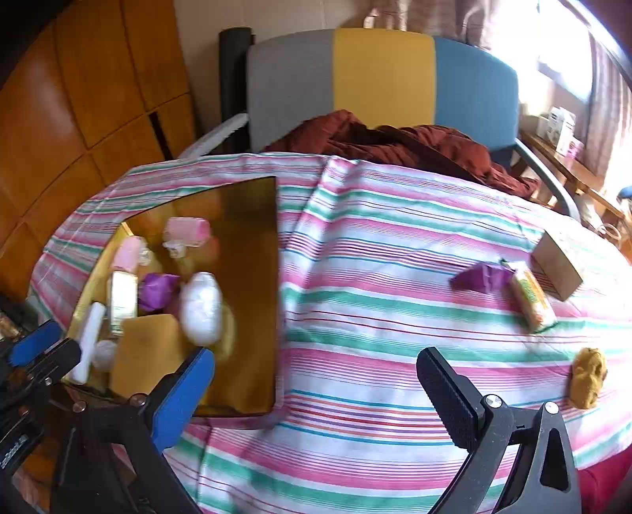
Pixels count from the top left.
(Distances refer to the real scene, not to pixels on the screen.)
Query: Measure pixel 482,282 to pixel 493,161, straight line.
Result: Roughly 34.9 inches.
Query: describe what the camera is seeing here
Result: A surface covered in a striped pink, green and white cloth holds a gold-colored open box of assorted small items and a few loose objects, with a grey, yellow and blue chair behind it and black gripper parts in the foreground.
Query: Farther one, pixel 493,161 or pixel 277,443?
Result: The farther one is pixel 493,161.
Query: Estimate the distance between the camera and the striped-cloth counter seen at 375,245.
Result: 10.9 inches.
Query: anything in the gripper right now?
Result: No, the gripper's jaws are open and it isn't holding anything.
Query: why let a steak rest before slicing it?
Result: Resting lets the juices settle so less runs out when you cut it.
